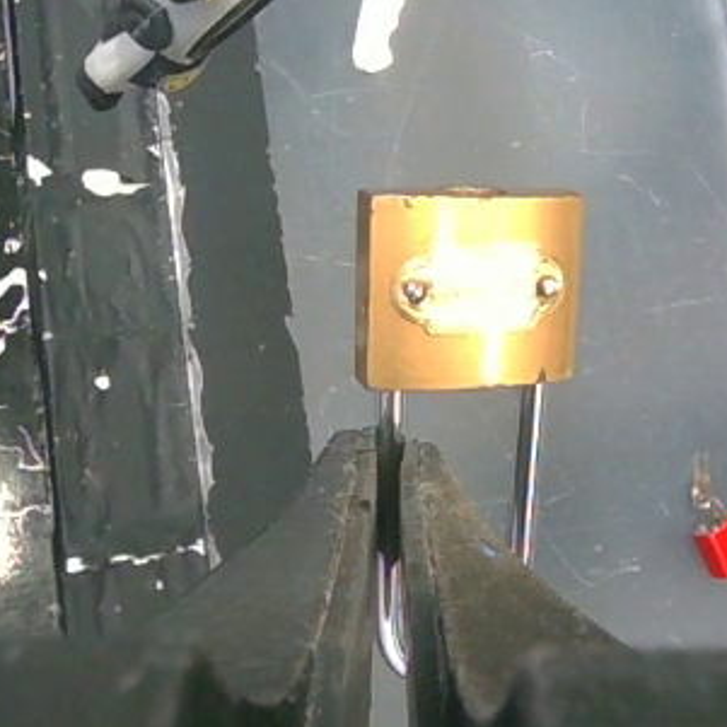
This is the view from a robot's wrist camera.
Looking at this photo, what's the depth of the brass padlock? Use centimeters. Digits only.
13.2

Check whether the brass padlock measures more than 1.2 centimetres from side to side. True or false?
true

